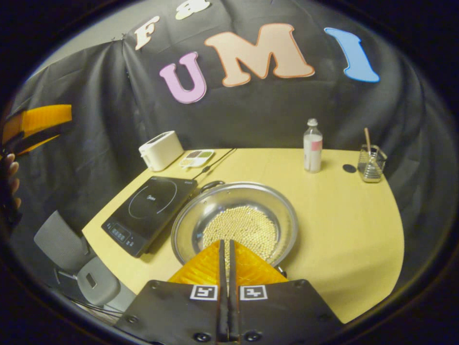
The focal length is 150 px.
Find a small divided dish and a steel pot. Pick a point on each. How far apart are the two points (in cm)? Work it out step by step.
Small divided dish: pixel (196, 156), depth ≈ 71.5 cm
Steel pot: pixel (207, 220), depth ≈ 37.7 cm
Offset across the image ≈ 25.8 cm
Depth offset = 71.5 − 37.7 = 33.8 cm
Straight-line distance = √(offset across the image² + depth offset²) = √(25.8² + 33.8²) = 42.5 cm
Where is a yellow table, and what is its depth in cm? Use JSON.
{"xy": [342, 227], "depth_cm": 28.2}
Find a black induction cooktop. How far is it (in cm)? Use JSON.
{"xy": [149, 206], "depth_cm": 42.1}
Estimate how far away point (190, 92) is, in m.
0.627
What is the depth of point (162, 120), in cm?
79.9
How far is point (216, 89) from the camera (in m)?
0.581
